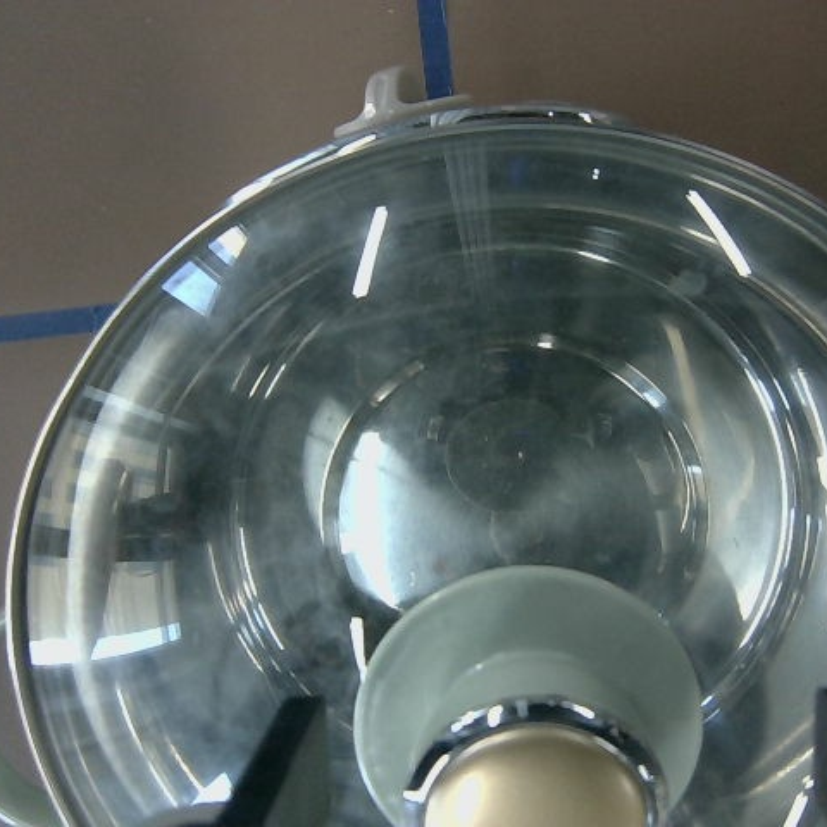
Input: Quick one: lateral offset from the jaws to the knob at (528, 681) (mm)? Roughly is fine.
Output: 8 mm to the left
